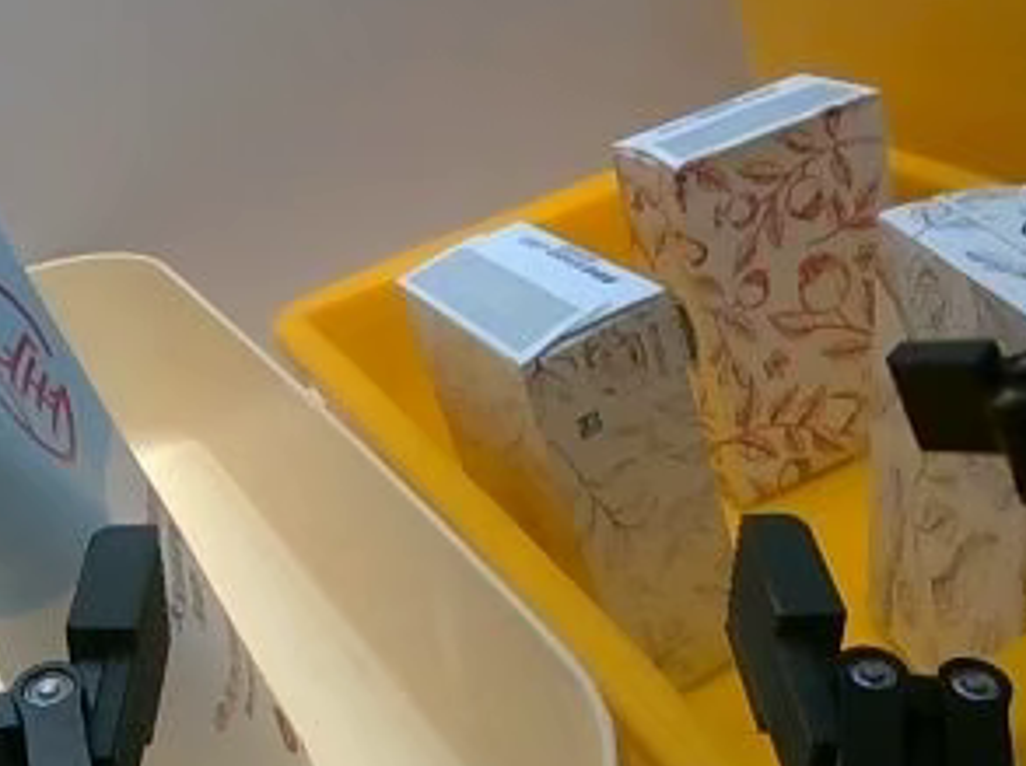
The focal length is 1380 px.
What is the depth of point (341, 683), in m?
0.35
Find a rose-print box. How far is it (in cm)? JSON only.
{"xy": [751, 197], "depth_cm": 34.4}
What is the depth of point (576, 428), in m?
0.28
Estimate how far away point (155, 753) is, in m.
0.24
